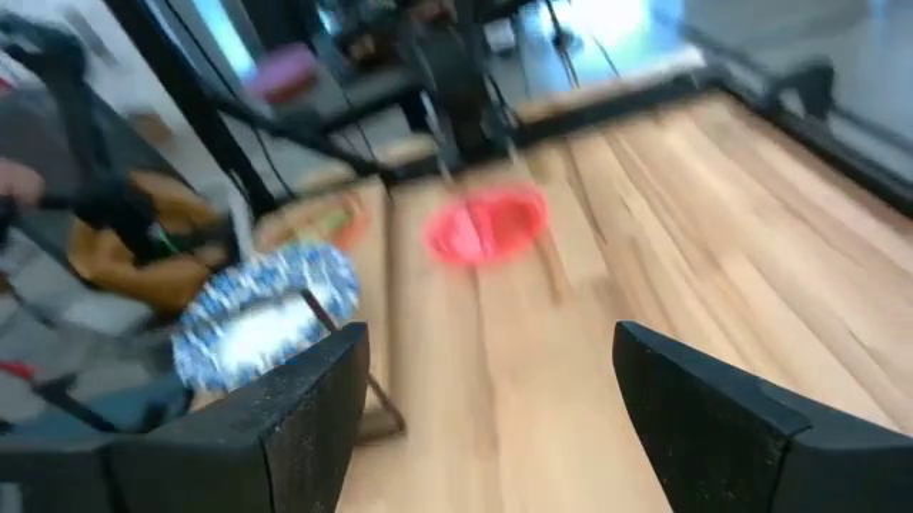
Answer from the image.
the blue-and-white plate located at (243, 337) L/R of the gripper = left
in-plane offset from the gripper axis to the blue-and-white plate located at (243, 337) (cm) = 21.4 to the left; 17.2 down
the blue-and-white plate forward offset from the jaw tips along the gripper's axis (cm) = 29.6
